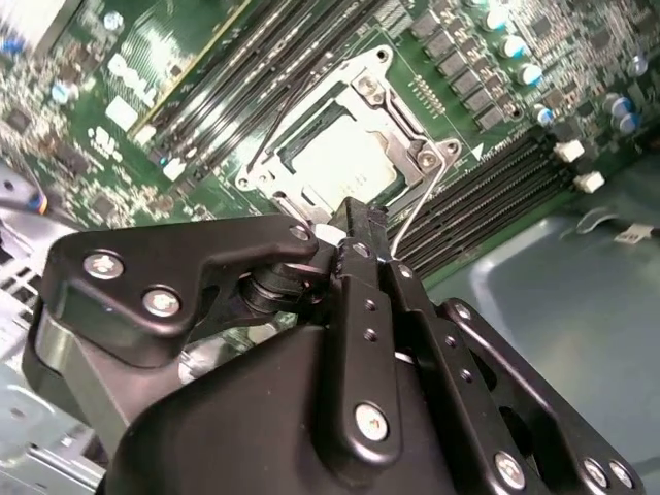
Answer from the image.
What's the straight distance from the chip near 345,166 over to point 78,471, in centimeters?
22.6 centimeters
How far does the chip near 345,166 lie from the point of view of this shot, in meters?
0.204 meters
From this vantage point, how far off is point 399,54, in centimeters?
18.4 centimeters
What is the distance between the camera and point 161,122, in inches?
7.7 inches
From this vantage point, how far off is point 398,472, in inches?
2.6 inches
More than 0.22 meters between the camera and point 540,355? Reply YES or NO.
NO
